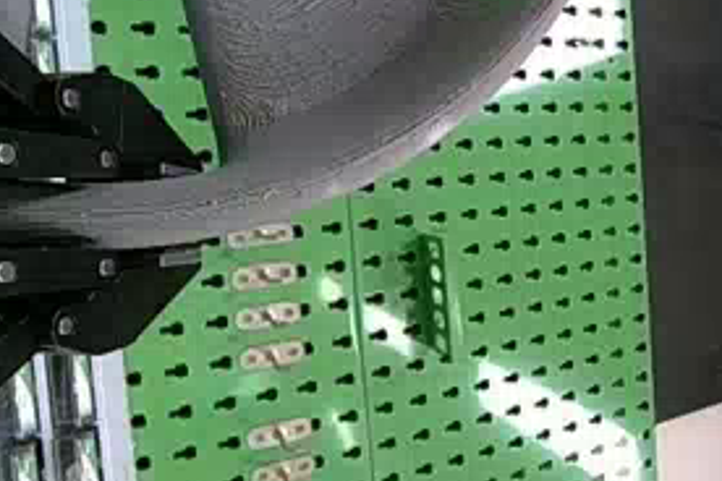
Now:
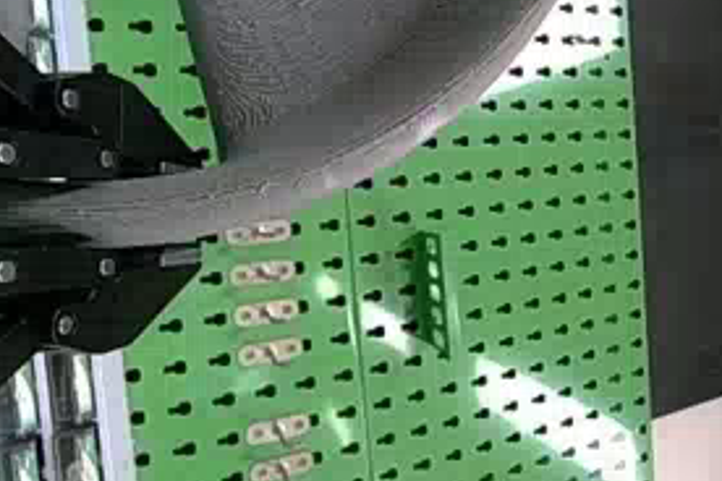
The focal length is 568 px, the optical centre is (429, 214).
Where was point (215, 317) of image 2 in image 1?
[217, 320]
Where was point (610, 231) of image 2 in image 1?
[614, 234]
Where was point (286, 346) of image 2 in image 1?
[288, 349]
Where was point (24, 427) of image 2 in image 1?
[24, 430]
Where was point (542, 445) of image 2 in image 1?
[545, 450]
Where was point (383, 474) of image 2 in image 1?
[384, 479]
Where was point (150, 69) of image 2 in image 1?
[152, 71]
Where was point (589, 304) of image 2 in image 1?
[592, 308]
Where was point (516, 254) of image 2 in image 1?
[519, 258]
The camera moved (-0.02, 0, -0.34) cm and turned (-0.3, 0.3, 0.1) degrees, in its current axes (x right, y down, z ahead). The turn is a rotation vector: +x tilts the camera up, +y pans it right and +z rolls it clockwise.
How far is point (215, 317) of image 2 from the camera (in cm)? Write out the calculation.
Match in image 1: (217, 320)
Lens distortion: small
Corrected for the turn = (217, 320) rotated by (0.3, -0.3, -0.1) degrees = (214, 318)
Disparity in x = 214 - 215 = -1 px, too small to triangulate
Depth by eye ≈ 69.0 cm
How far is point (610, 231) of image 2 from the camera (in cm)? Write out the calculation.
Match in image 1: (614, 234)
Lens distortion: small
Corrected for the turn = (614, 234) rotated by (0.3, -0.3, -0.1) degrees = (611, 231)
Disparity in x = 611 - 610 = 1 px, too small to triangulate
Depth by eye ≈ 90.6 cm
